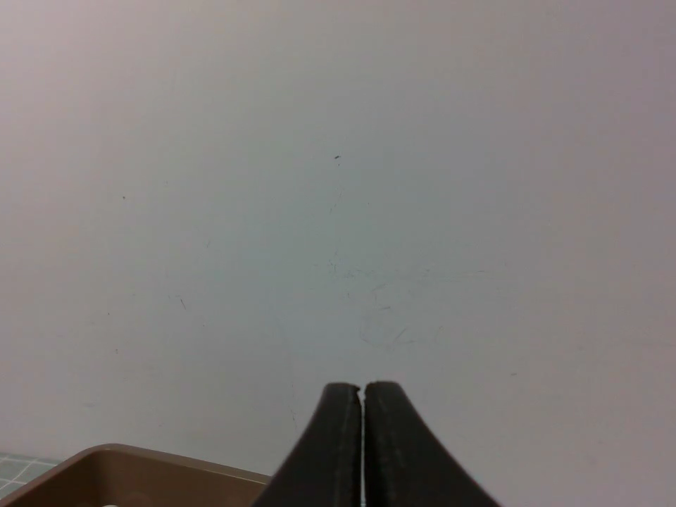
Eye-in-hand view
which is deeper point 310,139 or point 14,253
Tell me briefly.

Of point 310,139 and point 14,253, the one sitting further away is point 14,253.

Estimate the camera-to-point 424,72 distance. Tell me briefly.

The camera sees point 424,72 at a depth of 60.6 centimeters.

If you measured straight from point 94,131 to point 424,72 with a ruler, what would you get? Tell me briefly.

Point 94,131 and point 424,72 are 37.5 centimeters apart.

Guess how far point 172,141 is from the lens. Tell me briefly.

Point 172,141 has a depth from the camera of 69.9 centimeters.

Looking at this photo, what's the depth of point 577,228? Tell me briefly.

Relative to the camera, point 577,228 sits at a depth of 60.2 centimeters.

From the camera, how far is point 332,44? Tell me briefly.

In this image, the depth of point 332,44 is roughly 62.4 centimeters.

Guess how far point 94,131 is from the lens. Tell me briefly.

The distance from the camera to point 94,131 is 72.3 centimeters.

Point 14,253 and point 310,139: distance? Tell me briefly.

The real-world distance between point 14,253 and point 310,139 is approximately 41.6 centimeters.

